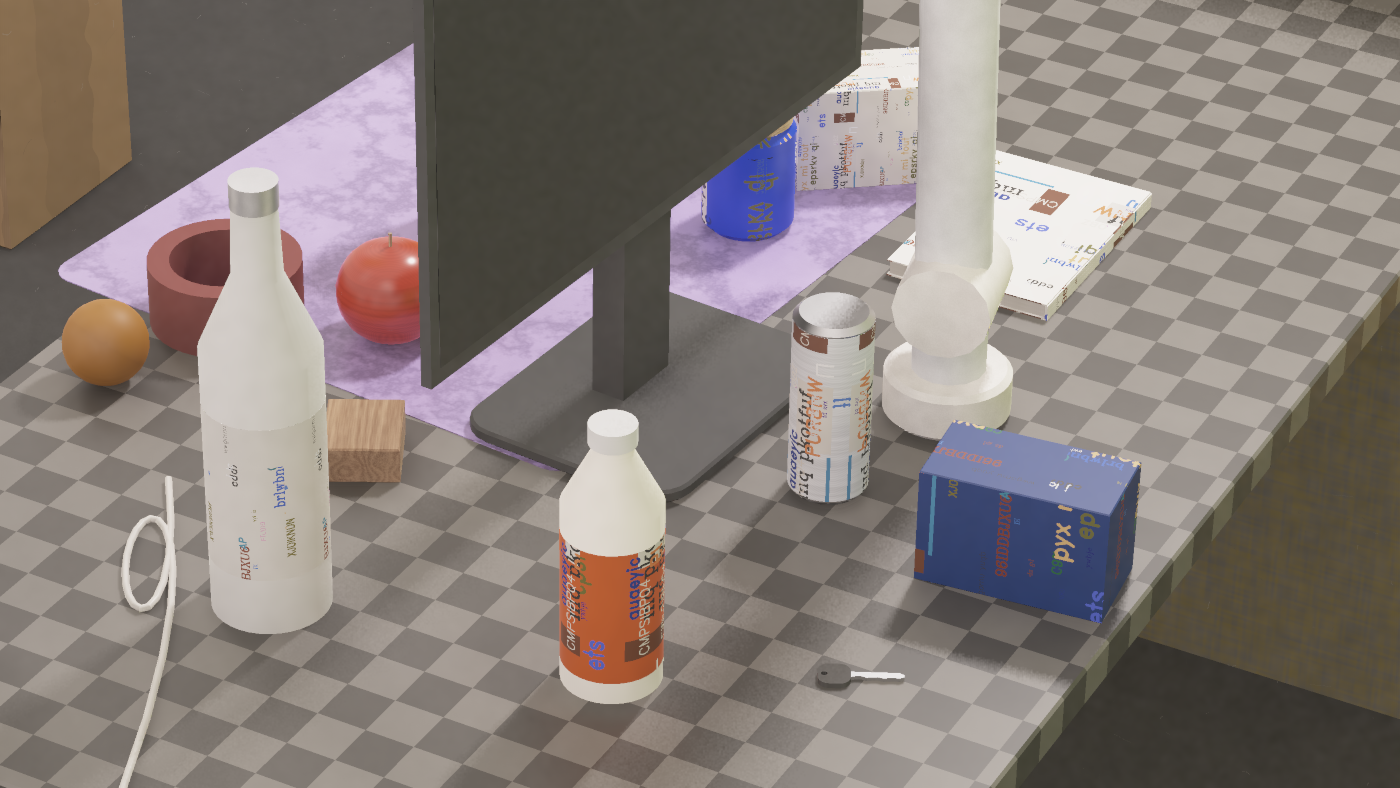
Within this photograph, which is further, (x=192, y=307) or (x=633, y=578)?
(x=192, y=307)

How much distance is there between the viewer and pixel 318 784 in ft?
8.25

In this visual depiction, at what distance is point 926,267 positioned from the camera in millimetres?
2783

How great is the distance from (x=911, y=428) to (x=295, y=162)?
56.5 cm

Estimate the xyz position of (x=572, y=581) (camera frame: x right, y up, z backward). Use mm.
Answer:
(-76, -112, -2550)

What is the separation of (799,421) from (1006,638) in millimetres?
206

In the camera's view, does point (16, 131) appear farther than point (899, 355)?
Yes

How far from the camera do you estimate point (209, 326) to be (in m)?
2.56

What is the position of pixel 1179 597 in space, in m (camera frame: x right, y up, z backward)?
(0.426, -0.181, -3.793)

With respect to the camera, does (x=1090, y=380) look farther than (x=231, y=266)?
Yes

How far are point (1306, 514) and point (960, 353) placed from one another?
37.68 inches

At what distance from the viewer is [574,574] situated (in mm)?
2546

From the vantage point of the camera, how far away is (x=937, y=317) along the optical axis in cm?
279.3

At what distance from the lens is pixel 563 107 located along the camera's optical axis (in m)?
2.65

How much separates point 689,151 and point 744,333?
17.6 cm

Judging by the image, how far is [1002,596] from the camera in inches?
105.65

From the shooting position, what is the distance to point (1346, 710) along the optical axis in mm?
3748

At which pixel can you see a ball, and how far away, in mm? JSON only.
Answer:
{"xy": [105, 342], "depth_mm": 2841}

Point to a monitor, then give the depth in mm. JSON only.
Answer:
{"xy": [595, 184], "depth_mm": 2710}
